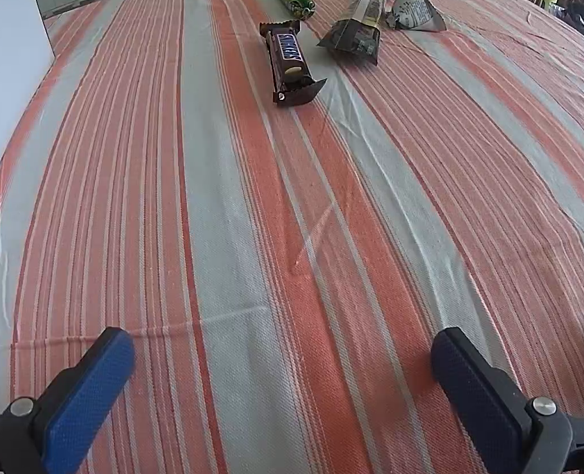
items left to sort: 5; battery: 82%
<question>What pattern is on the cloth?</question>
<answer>Lengthwise stripes</answer>
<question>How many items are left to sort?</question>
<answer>5 items</answer>
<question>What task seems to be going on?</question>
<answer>The gripper seems to be about to pick up one of the snack items on the cloth.</answer>
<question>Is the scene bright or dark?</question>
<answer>Fairly bright</answer>
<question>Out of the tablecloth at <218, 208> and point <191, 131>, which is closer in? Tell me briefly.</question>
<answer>It looks like the tablecloth at <218, 208> is nearer.</answer>
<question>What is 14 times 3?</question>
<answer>42</answer>
